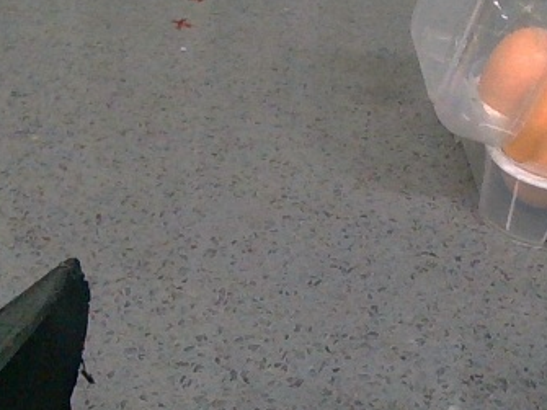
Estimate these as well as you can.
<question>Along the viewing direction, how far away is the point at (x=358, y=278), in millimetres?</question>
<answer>245 mm</answer>
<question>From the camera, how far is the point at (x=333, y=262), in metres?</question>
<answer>0.251 m</answer>
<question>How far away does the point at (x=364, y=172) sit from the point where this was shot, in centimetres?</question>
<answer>29.9 cm</answer>
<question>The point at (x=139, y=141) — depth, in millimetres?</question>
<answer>314 mm</answer>
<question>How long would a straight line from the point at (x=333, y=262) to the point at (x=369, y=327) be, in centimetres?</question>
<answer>3.4 cm</answer>
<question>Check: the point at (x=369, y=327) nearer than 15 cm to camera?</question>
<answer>No</answer>
